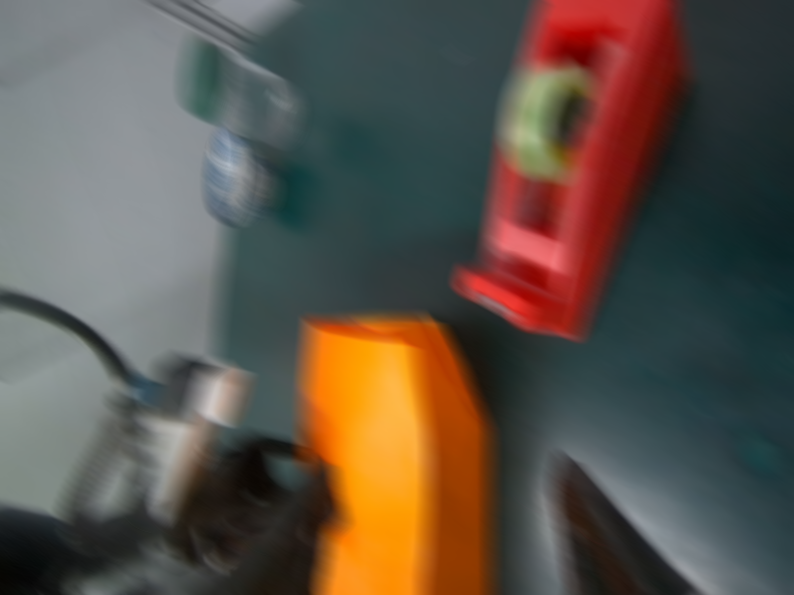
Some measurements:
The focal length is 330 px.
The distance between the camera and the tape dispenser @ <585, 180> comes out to 15 centimetres.
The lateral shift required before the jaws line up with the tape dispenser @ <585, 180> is 7 centimetres right.
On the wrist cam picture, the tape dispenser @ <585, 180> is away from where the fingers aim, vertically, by 6 centimetres up.
